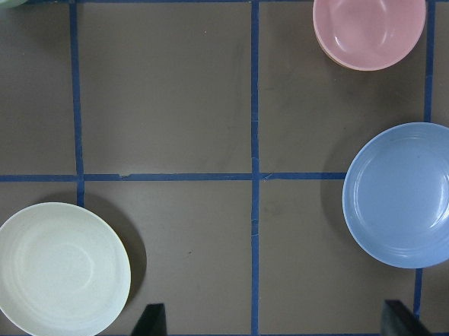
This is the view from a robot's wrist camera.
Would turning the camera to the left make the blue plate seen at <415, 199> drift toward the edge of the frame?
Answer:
yes
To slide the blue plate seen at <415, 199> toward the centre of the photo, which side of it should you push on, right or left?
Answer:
right
